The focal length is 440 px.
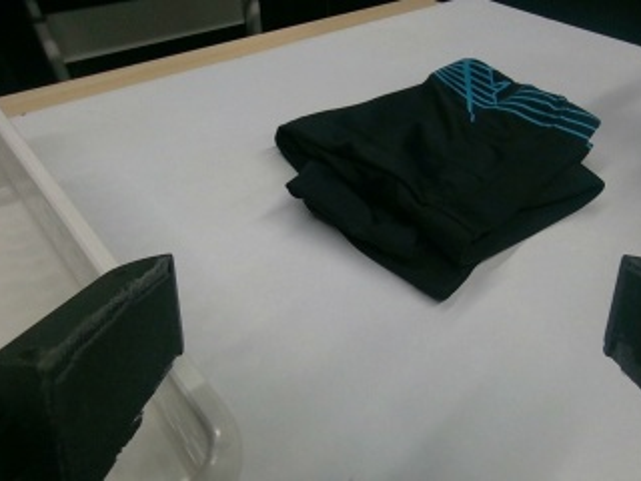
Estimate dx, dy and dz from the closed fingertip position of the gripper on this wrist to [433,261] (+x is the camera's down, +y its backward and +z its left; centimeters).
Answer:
(0.5, -11.3, -4.1)

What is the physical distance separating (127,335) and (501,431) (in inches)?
6.24

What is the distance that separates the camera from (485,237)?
0.23 m

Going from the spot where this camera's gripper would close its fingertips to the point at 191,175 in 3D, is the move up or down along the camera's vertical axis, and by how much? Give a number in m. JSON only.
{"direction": "up", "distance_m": 0.051}

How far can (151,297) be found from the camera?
0.08 meters

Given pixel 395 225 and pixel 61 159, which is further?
pixel 61 159

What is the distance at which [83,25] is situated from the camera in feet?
4.87

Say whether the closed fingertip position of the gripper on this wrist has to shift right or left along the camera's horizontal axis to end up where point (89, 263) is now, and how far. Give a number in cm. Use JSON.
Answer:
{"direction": "left", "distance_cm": 9.0}

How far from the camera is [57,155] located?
0.32 metres

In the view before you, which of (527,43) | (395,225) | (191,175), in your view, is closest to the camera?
(395,225)

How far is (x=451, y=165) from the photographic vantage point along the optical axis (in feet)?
0.92

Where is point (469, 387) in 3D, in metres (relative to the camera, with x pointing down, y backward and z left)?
(0.065, -0.186, -0.066)

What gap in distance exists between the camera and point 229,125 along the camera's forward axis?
13.92 inches

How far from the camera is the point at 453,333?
207 mm

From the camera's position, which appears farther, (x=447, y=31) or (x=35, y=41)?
(x=35, y=41)

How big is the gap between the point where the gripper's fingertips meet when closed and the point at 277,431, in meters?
0.10

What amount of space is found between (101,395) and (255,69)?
418 mm

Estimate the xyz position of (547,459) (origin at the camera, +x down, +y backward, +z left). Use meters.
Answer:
(0.086, -0.163, -0.089)

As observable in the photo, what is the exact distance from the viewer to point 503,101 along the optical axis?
1.059 feet

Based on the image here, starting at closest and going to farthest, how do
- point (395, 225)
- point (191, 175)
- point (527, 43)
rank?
point (395, 225), point (191, 175), point (527, 43)

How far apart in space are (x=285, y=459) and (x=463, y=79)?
30.9 centimetres

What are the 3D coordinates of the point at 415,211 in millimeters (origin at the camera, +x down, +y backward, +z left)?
(-15, -222, -50)

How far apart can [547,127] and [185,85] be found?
313 millimetres

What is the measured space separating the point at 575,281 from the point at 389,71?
289 millimetres

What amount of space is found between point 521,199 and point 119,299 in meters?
0.23

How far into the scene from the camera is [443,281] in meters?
0.22

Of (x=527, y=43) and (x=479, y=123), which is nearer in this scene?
(x=479, y=123)
